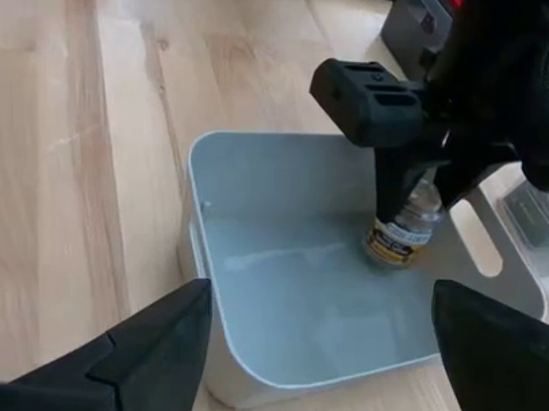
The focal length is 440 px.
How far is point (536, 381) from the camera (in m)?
0.068
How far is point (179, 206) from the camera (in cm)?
30.0
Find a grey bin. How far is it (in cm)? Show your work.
Location: (322, 318)
Endpoints: (324, 135), (381, 370)
Size in the image = √((381 − 324)² + (370 − 135)²) = 242 px
Physical size ≈ 15.5 cm
Distance = focal length × physical size / size in the image = 440 × 15.5 / 242 = 28.2 cm
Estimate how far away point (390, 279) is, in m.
0.327
